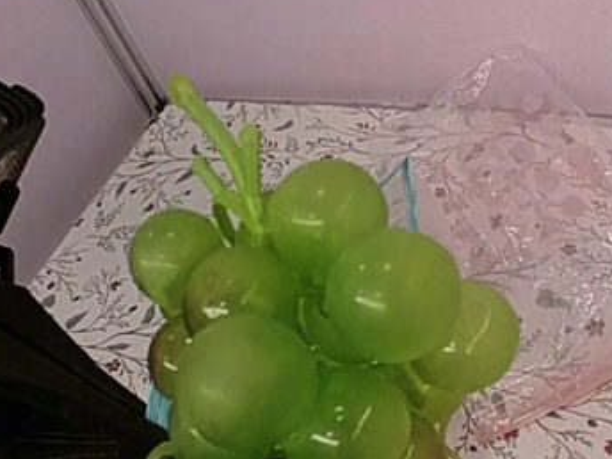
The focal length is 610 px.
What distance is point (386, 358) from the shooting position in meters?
0.085

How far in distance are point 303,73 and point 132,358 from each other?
399 mm

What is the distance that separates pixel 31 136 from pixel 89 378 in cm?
8.0

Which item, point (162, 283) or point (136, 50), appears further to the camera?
point (136, 50)

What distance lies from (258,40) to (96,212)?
0.301m

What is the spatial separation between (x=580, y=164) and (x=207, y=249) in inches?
21.39

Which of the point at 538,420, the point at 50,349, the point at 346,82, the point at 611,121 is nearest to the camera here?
the point at 50,349

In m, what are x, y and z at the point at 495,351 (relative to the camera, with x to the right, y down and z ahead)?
(0.031, 0.020, 0.095)

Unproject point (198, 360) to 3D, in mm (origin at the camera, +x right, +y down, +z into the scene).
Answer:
(-14, 17, 78)

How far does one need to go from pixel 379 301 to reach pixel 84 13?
817 millimetres

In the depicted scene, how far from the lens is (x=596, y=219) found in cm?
51.4

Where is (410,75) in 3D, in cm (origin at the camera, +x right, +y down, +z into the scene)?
(12.2, -17.3, 67.4)

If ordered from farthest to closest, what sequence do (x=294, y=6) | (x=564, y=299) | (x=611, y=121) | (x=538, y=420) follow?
1. (x=294, y=6)
2. (x=611, y=121)
3. (x=564, y=299)
4. (x=538, y=420)

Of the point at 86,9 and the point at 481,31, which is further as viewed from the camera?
the point at 86,9

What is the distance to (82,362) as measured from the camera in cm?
18.9

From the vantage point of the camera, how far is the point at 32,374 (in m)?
0.173

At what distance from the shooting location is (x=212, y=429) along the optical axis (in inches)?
2.99

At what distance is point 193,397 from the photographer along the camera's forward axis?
7.7 cm

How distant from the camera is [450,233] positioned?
558 millimetres

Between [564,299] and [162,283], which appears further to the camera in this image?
[564,299]

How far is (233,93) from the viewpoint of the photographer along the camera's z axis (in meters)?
0.822

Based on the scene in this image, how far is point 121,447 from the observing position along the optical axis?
184 millimetres

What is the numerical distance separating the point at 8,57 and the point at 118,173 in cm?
21.4
